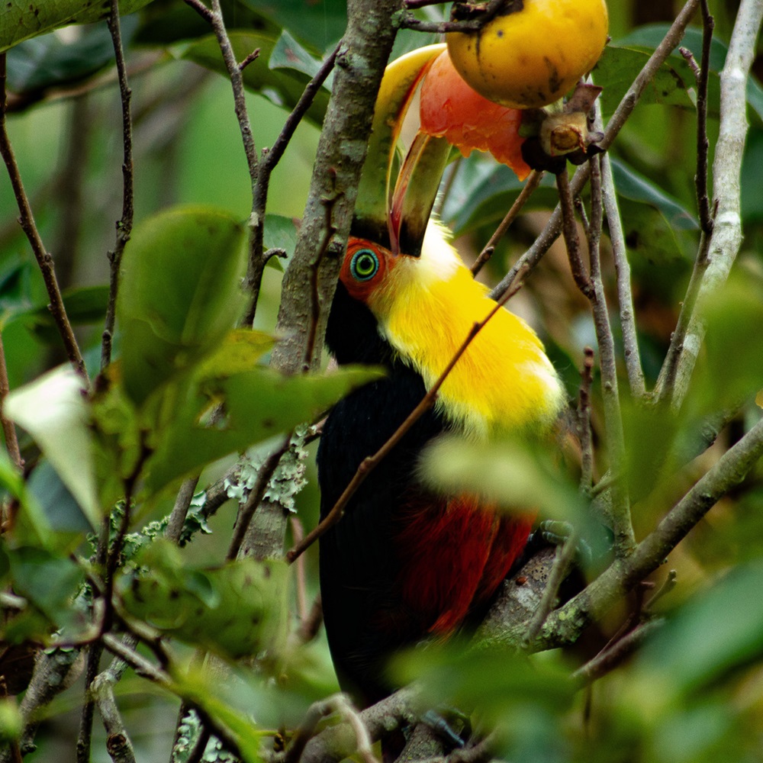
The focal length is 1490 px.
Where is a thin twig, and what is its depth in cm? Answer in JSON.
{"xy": [610, 375], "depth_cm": 60.2}
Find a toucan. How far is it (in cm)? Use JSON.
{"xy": [482, 398], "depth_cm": 77.3}
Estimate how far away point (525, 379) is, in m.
0.784
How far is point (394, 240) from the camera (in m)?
0.782
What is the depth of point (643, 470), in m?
0.423
